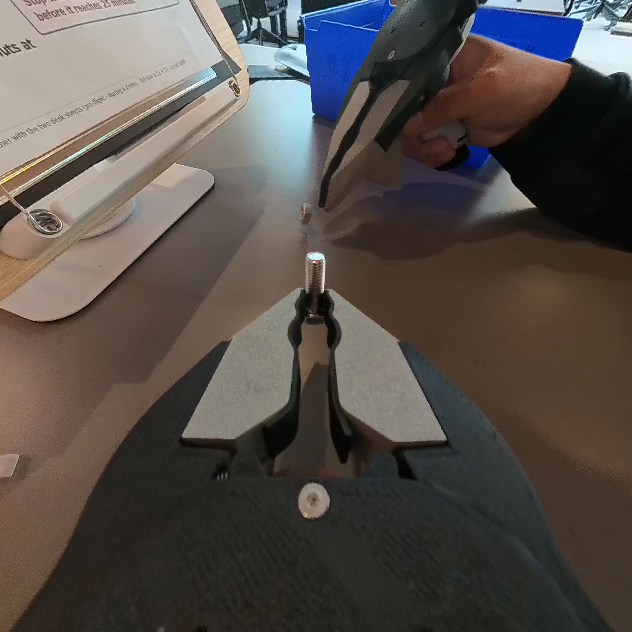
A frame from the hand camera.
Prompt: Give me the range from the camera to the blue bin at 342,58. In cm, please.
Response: 32.9 cm

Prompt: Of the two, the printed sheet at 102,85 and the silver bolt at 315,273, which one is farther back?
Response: the printed sheet

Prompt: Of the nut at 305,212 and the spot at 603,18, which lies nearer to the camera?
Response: the nut at 305,212

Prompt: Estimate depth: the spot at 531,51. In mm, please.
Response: 361 mm

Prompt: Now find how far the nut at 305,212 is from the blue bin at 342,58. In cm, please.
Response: 23.2 cm

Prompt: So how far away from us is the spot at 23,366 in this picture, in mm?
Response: 183 mm

